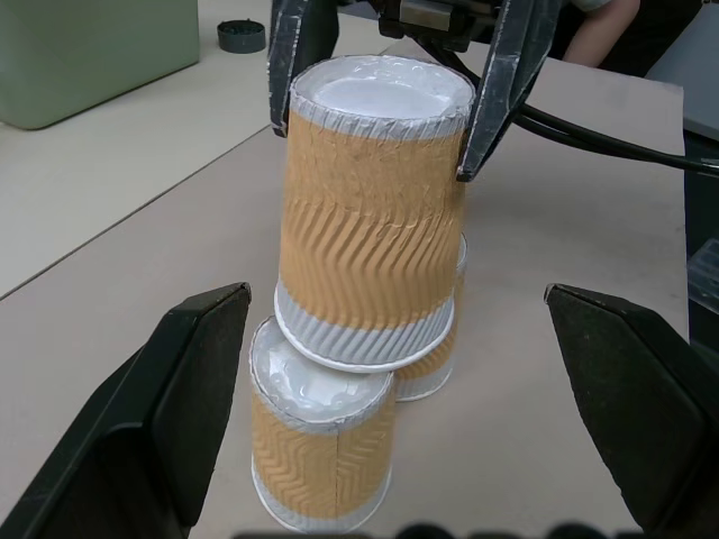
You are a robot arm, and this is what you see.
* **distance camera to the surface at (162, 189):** 14.0 inches.
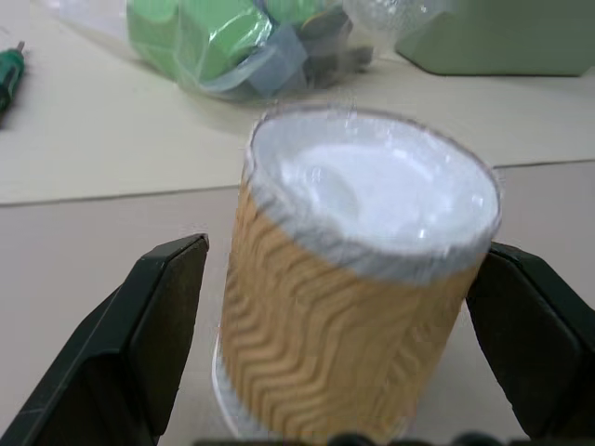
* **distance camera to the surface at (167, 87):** 11.4 inches.
